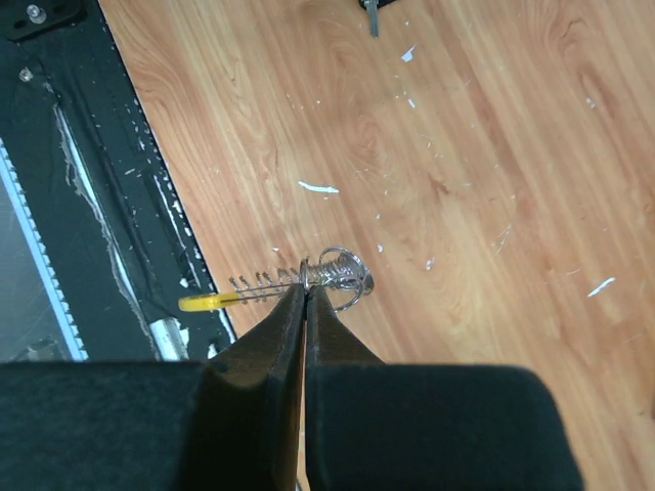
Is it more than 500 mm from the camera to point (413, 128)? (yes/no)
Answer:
no
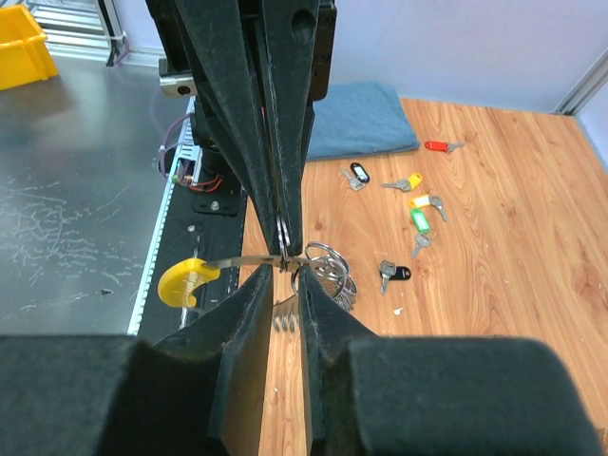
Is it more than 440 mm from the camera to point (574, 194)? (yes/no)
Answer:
yes
